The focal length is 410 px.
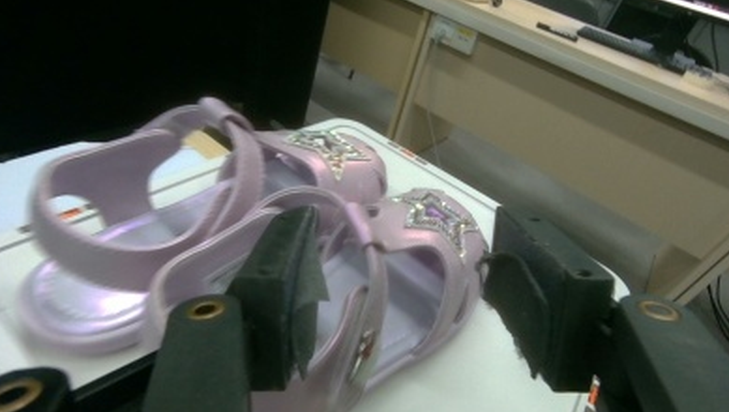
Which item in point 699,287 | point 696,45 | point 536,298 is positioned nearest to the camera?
point 536,298

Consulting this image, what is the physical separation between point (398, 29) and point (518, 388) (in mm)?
1588

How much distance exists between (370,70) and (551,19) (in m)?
0.722

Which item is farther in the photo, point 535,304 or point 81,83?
point 81,83

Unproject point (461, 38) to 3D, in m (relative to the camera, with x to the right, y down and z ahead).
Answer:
(0.339, -0.583, 1.415)

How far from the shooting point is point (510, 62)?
1.357m

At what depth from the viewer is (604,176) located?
133.0 cm

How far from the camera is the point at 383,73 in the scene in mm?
1707

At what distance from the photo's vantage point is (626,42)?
1394 mm

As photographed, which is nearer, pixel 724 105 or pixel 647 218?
pixel 724 105

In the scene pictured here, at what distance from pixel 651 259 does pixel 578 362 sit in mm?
2104

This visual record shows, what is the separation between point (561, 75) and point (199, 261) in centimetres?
140.5

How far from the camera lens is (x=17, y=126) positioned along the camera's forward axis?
42.37 inches

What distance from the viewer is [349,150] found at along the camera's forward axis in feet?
0.723

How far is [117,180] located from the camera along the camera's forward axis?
16.5 centimetres

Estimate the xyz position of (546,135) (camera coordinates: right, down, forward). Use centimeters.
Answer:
(62.4, -24.1, 139.2)

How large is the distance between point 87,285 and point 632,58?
1.606m

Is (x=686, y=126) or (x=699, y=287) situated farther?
(x=699, y=287)

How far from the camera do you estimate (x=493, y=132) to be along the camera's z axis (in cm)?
150.8

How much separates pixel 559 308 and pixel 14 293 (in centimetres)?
19.2

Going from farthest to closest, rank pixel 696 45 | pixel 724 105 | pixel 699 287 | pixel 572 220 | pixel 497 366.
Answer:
pixel 572 220, pixel 696 45, pixel 699 287, pixel 724 105, pixel 497 366

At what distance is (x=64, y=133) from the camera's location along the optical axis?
46.48 inches

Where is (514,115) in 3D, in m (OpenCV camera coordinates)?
(0.527, -0.319, 1.428)
